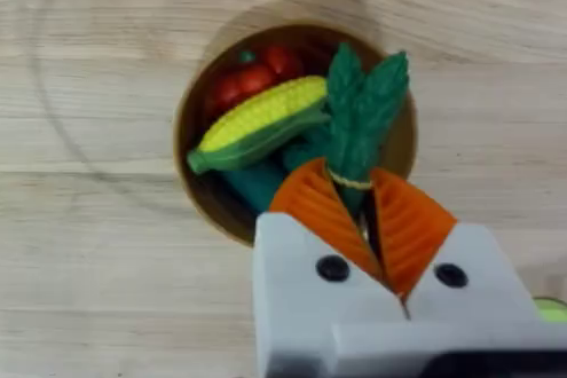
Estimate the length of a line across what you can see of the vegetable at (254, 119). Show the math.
True size ≈ 3.2 cm
Opposite edges: (245, 102), (273, 151)
Size in the image = √((273 − 245)² + (151 − 102)²) = 56 px
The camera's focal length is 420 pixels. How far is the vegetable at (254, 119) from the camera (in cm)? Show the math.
Distance from the camera = focal length × true size ÷ size in the image = 420 × 3.2 ÷ 56 = 24.0 cm
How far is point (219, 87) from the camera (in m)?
0.268
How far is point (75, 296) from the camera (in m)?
0.385
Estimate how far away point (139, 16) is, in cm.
30.6
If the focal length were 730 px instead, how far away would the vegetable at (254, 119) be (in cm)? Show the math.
Distance from the camera = focal length × true size ÷ size in the image = 730 × 3.2 ÷ 56 = 41.7 cm
